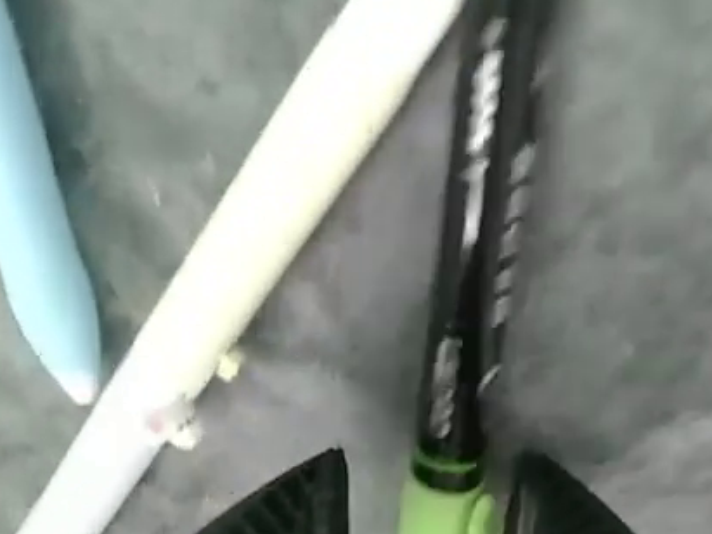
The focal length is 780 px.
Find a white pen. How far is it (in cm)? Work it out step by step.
Pixel: (359, 73)
Endpoints: (185, 260), (260, 306)
Apparent size = sqrt((260 - 185)^2 + (306 - 260)^2) = 88 px
Real size ≈ 1.2 cm
Distance from the camera = focal length * real size / apparent size = 780 * 1.2 / 88 = 10.6 cm
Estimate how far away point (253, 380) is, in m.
0.13
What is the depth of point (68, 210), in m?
0.12
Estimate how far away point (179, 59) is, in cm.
10.3
